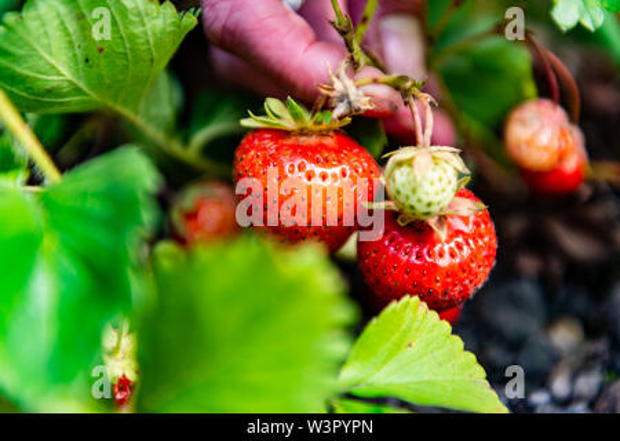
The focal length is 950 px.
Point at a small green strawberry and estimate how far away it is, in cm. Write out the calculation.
Location: (423, 179)
Endpoints: (390, 197), (462, 161)
Size in the image = √((462 - 390)² + (197 - 161)²) = 80 px
Real size ≈ 1.9 cm
Distance from the camera = focal length × real size / size in the image = 950 × 1.9 / 80 = 22.6 cm
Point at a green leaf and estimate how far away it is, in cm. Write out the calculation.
Location: (243, 330)
Endpoints: (141, 346), (350, 313)
Size in the image = √((350 - 141)² + (346 - 313)²) = 212 px
Real size ≈ 3.8 cm
Distance from the camera = focal length × real size / size in the image = 950 × 3.8 / 212 = 17.0 cm
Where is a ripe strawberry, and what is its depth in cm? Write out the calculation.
Location: (305, 175)
Endpoints: (254, 116), (350, 234)
Size in the image = √((350 - 254)² + (234 - 116)²) = 152 px
Real size ≈ 3.8 cm
Distance from the camera = focal length × real size / size in the image = 950 × 3.8 / 152 = 23.8 cm
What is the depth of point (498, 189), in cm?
34.8
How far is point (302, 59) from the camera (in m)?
0.248
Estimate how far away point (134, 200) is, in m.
0.185
